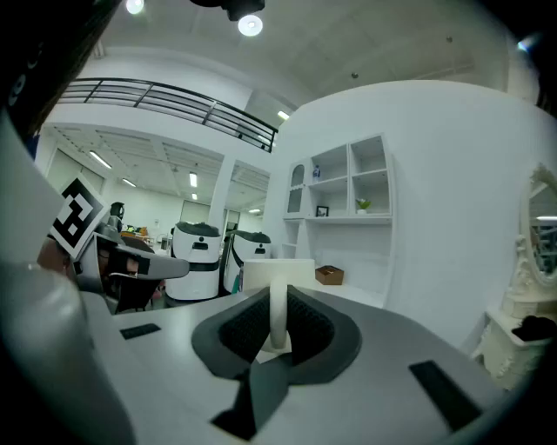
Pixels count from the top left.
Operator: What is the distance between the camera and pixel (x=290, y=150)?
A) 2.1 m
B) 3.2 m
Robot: A)
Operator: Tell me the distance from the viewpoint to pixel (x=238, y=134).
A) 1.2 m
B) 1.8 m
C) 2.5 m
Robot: C)
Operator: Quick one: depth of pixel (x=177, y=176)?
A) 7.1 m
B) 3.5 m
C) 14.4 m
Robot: B)
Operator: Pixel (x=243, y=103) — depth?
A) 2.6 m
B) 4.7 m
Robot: A)
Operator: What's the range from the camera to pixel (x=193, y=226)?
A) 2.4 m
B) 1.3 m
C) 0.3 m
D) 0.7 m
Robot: B)
